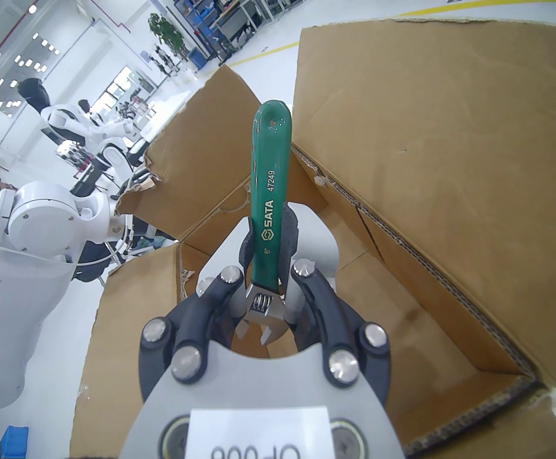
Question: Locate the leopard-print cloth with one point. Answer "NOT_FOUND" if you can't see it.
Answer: NOT_FOUND

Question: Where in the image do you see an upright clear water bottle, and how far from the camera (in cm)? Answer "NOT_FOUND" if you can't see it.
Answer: NOT_FOUND

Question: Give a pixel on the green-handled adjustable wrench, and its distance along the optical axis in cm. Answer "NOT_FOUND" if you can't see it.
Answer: 270,182, 11.8 cm

